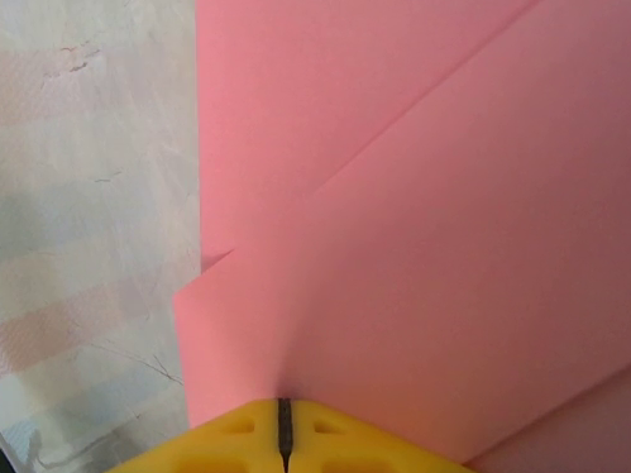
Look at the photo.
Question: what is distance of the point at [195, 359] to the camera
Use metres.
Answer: 0.112 metres

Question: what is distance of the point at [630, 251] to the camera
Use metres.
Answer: 0.048 metres

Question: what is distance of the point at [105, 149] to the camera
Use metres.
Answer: 0.116 metres

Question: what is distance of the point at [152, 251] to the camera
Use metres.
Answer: 0.115 metres

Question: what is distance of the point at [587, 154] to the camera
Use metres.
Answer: 0.048 metres

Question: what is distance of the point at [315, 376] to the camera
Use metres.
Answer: 0.085 metres

